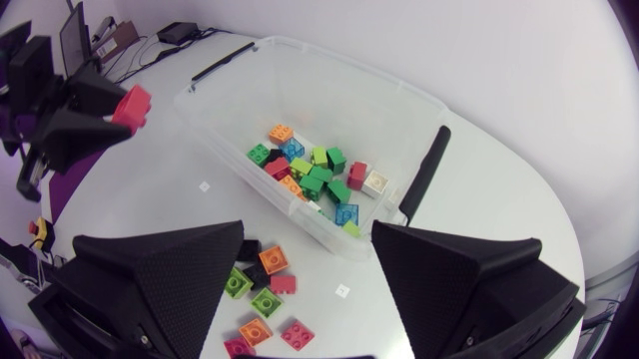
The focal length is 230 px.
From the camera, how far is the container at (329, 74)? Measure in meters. Relative to the camera, the container at (329, 74) sits at a depth of 0.287m.
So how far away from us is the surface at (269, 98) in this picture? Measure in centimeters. Looking through the camera, the surface at (269, 98) is about 36.4cm away.
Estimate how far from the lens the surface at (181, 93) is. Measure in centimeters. The surface at (181, 93) is at a depth of 23.9cm.
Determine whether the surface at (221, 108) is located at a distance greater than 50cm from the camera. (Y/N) N
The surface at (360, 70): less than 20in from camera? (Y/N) Y
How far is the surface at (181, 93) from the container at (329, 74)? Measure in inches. The surface at (181, 93) and the container at (329, 74) sit about 7.7in from each other.
